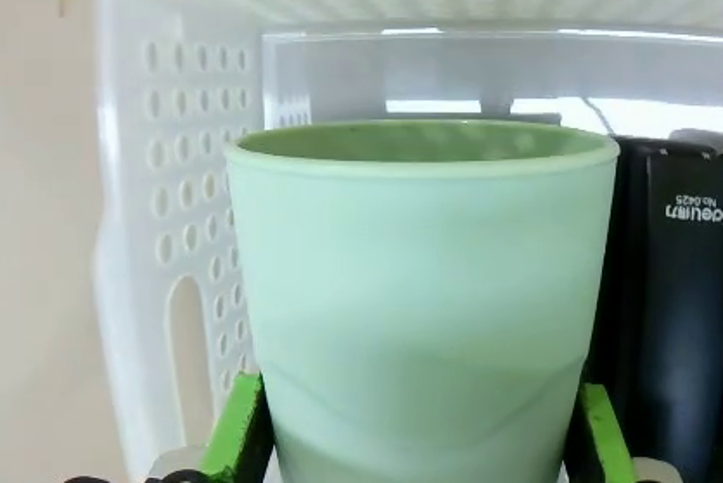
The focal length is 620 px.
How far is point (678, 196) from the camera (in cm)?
14.9
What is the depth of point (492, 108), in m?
0.191
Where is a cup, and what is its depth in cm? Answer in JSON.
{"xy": [424, 253], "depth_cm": 9.2}
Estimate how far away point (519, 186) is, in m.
0.091
